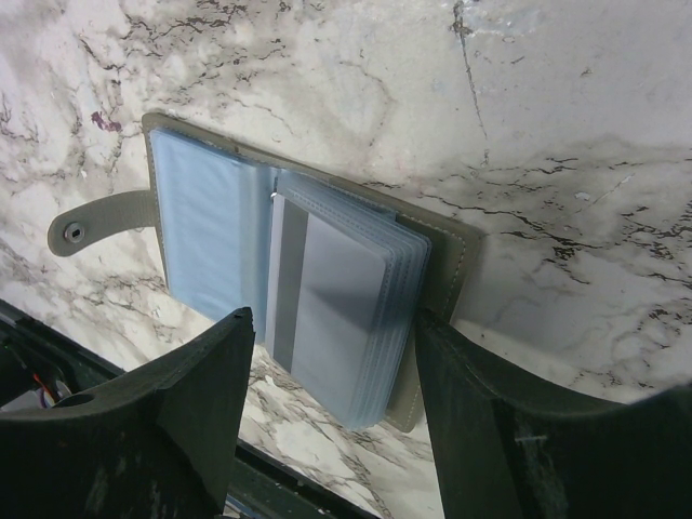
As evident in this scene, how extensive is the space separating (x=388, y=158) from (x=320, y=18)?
0.049 metres

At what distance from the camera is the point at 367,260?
136 millimetres

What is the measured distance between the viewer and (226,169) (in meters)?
0.169

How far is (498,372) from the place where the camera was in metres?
0.087

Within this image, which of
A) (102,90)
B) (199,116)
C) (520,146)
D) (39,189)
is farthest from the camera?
(39,189)

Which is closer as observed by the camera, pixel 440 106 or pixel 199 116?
pixel 440 106

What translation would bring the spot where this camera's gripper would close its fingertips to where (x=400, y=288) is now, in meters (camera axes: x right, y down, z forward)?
(0.023, -0.011, -0.010)

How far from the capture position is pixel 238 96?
16.5 centimetres

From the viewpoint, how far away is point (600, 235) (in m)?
0.118

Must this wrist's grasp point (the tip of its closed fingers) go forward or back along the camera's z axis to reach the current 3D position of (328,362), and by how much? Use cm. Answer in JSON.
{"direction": "forward", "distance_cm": 2.2}

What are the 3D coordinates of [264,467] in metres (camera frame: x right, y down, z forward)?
(-0.061, 0.146, 0.300)

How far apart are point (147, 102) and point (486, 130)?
0.155m

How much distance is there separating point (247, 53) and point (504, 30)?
9.1 centimetres

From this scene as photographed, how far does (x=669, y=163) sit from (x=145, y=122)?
0.205m

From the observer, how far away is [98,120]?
0.724ft

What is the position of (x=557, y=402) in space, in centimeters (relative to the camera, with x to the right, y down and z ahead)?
(3.3, 2.2, 6.7)

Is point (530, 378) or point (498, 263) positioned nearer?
point (530, 378)

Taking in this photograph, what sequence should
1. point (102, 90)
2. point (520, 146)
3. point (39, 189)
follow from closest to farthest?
point (520, 146)
point (102, 90)
point (39, 189)

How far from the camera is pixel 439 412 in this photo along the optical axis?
0.348ft

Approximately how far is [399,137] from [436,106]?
1.6cm

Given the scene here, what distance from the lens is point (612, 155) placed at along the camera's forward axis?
10.9cm

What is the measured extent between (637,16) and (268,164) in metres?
0.122

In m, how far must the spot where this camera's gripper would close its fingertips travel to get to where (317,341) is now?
0.027

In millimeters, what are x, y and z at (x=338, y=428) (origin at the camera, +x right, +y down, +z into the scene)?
(-6, 89, 226)

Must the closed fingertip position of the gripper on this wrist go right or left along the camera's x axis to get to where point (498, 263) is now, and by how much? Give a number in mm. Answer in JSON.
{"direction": "right", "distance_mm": 55}

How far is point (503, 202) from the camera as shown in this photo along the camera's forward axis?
0.129 m
